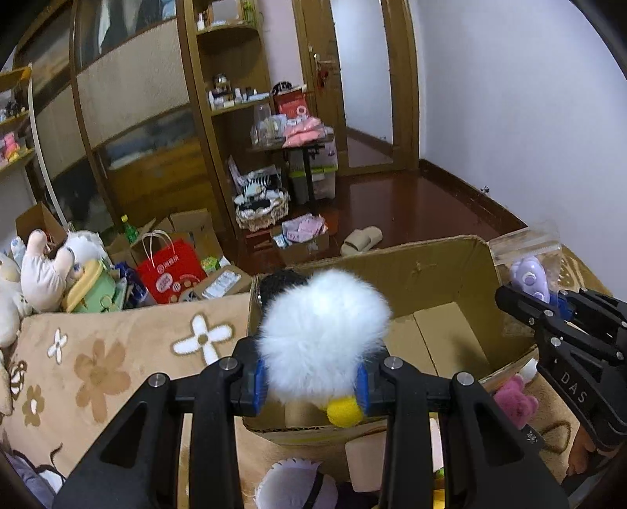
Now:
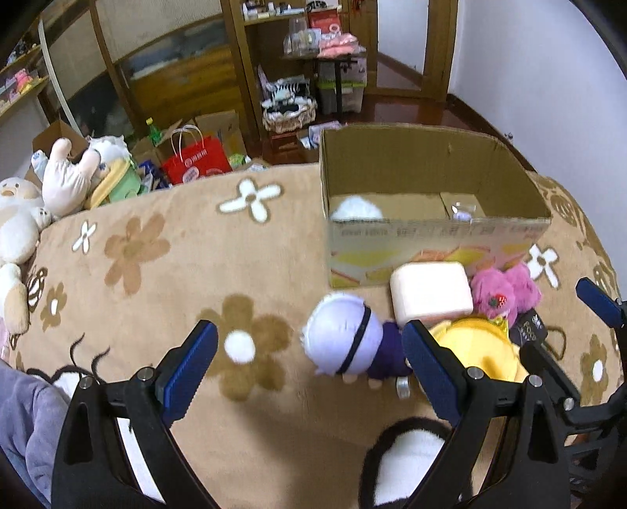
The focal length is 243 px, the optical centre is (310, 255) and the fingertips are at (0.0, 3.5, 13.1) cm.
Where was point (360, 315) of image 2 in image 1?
[307, 491]
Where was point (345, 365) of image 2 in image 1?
out of view
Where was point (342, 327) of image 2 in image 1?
[287, 503]
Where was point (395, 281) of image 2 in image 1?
[349, 450]
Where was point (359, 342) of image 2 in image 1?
out of view
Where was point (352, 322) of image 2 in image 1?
[298, 499]
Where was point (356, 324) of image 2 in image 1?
[302, 500]
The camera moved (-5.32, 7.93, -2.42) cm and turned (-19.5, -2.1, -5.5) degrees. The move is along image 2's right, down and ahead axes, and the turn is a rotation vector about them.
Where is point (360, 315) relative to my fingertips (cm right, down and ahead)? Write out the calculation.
Match in image 1: (307, 491)
Lens distortion: too large to triangulate
Estimated depth ~ 19.6 cm
Right of the camera ~ 4.2 cm
Down from the camera ~ 5.0 cm
Offset = (right, down, depth) - fingertips = (4.2, 5.0, 19.6) - (0.0, 3.5, 13.1) = (4.2, 1.5, 6.5) cm
Between the fingers? no
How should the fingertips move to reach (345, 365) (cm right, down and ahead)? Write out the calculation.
Match in image 1: out of view, so can't triangulate
Estimated depth ~ 18.3 cm
Right of the camera ~ 2.8 cm
Down from the camera ~ 9.0 cm
Offset = (right, down, depth) - fingertips = (2.8, 9.0, 18.3) - (0.0, 3.5, 13.1) = (2.8, 5.5, 5.2) cm
Between the fingers? no
